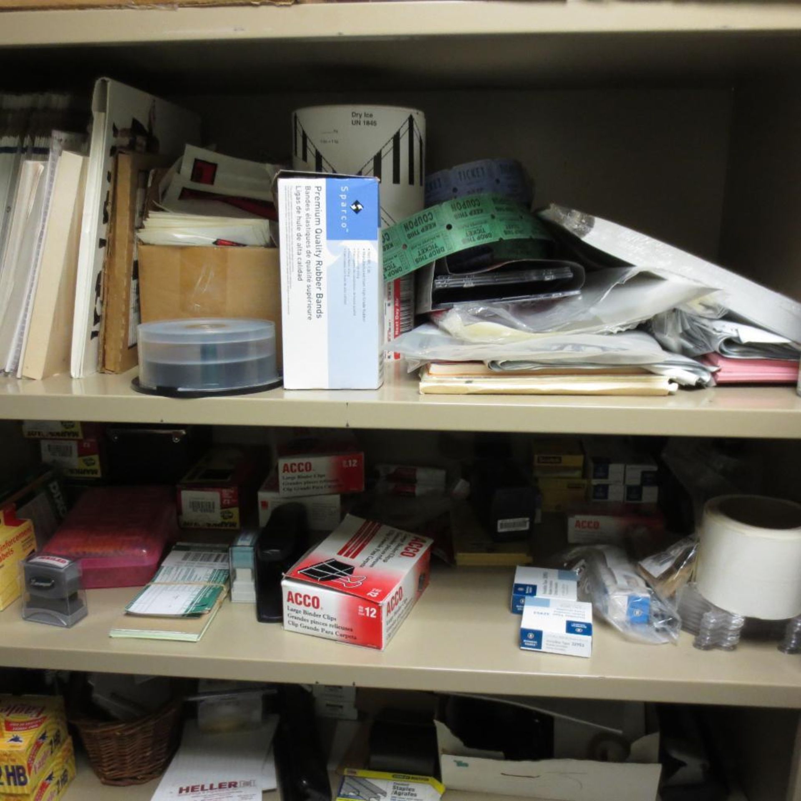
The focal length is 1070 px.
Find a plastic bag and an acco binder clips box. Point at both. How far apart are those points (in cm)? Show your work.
Plastic bag: at (532, 349), depth ≈ 96.4 cm
Acco binder clips box: at (356, 584), depth ≈ 103.3 cm
Offset across the image ≈ 27.6 cm
Depth offset = 103.3 − 96.4 = 6.9 cm
Distance = √(offset across the image² + depth offset²) = √(27.6² + 6.9²) = 28.4 cm
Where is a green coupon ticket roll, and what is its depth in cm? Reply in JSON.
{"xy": [457, 230], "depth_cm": 101.8}
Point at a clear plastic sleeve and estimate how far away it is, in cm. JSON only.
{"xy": [573, 312], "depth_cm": 101.2}
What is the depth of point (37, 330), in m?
1.019
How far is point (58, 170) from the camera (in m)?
1.004
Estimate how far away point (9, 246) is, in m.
1.033
